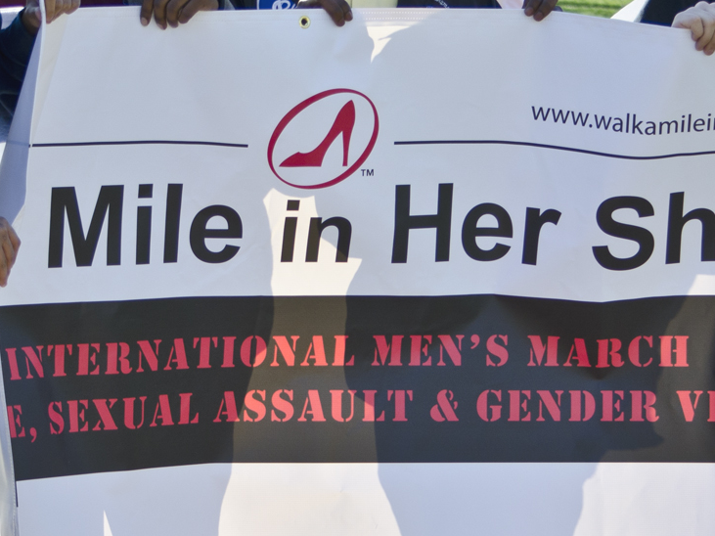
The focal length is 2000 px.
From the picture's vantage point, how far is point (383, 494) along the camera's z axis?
3.97 m

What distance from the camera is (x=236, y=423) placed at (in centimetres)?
395

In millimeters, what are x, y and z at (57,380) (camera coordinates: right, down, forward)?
(-565, 213, 3776)

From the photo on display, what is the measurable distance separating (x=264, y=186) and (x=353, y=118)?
0.23 m

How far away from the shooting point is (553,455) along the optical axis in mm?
4011

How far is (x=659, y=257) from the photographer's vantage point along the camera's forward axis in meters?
4.06

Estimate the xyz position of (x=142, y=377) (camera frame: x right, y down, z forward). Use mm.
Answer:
(-417, 212, 3881)

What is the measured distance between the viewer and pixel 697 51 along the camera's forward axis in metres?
4.09

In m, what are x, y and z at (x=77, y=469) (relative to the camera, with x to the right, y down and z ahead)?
(-0.53, 0.38, 3.79)

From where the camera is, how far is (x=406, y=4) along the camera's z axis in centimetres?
420

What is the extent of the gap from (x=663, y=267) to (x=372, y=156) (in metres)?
0.64

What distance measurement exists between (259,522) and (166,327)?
1.41 ft

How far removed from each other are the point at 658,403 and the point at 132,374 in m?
1.07

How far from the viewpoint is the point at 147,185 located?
391cm

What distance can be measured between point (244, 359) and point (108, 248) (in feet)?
1.14

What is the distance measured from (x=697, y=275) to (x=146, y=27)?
1.22 metres

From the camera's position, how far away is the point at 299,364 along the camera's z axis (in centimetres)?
397

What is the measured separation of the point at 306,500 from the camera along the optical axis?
3.95 metres
